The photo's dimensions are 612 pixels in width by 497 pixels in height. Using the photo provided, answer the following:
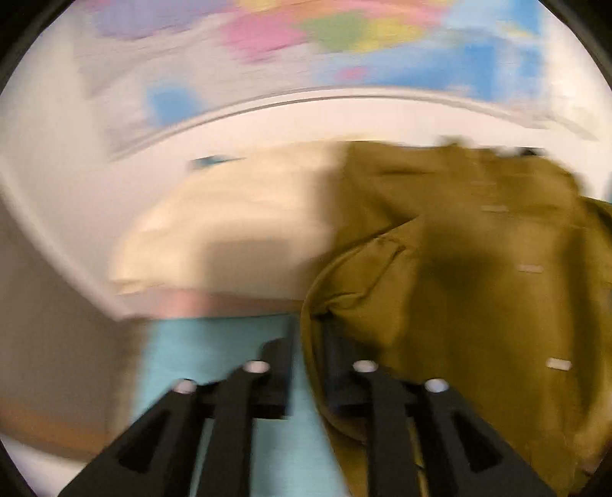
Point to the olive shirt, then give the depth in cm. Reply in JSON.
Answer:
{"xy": [459, 267], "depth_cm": 18.4}

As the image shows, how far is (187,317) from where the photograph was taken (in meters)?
0.23

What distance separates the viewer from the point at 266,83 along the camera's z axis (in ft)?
0.97

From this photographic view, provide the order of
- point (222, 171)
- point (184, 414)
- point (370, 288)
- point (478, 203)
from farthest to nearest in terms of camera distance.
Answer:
point (222, 171), point (478, 203), point (370, 288), point (184, 414)

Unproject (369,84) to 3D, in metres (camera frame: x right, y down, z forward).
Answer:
(0.103, -0.288, 0.291)

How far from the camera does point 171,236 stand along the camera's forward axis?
0.800 ft

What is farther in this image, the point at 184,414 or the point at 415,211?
the point at 415,211

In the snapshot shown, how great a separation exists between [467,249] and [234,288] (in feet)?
0.75

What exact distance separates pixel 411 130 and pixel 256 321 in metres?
0.39

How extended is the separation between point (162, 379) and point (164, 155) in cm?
42.7

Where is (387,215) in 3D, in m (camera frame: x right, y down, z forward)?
(0.074, -0.043, 0.203)

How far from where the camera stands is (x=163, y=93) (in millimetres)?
287

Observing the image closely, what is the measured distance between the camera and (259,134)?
0.36 metres

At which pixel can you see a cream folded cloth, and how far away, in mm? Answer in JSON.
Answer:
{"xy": [229, 229], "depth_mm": 228}

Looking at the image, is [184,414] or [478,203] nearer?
[184,414]

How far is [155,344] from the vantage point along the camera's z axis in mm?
203

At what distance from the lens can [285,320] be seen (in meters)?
0.21

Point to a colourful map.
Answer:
[306,34]

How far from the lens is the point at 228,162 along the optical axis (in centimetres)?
31.2

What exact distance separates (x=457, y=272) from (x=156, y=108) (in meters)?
0.54
